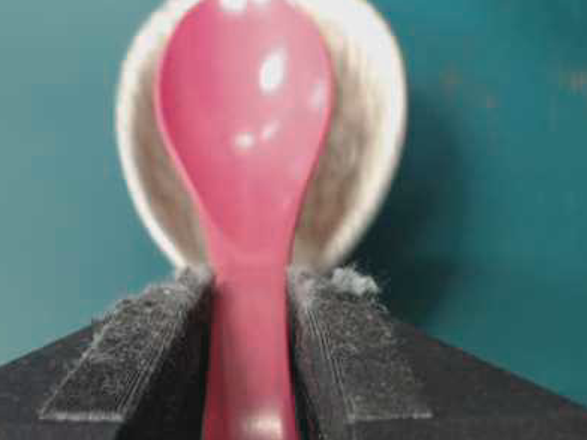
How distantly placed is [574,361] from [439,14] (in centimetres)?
10.4

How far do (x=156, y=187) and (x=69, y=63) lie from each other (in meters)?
0.07

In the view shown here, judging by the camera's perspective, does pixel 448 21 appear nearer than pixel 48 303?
No

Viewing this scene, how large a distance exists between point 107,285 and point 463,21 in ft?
0.38

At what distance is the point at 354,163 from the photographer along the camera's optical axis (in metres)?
0.20

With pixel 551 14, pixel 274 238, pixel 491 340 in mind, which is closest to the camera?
pixel 274 238

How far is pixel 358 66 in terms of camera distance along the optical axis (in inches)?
8.52

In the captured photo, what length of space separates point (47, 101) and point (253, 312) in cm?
11.9

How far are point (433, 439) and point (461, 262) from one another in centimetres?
13.0

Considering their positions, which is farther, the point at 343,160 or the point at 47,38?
the point at 47,38

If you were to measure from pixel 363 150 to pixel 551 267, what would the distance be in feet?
0.16

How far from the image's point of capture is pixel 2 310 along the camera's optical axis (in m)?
0.21

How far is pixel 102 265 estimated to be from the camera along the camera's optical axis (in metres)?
0.22

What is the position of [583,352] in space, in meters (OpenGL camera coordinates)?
(0.059, -0.027, -0.201)

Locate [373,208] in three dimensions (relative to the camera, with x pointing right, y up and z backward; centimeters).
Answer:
(1.5, 0.2, -18.9)

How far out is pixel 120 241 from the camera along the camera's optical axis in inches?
8.82

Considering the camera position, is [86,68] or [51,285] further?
[86,68]

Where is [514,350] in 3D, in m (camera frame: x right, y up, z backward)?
(0.046, -0.027, -0.202)

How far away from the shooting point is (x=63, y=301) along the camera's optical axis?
0.21m

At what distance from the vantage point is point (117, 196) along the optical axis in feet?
0.76

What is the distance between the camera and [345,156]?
209mm

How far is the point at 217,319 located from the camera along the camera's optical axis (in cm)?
15.8

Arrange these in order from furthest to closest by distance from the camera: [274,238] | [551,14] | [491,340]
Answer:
[551,14] > [491,340] > [274,238]
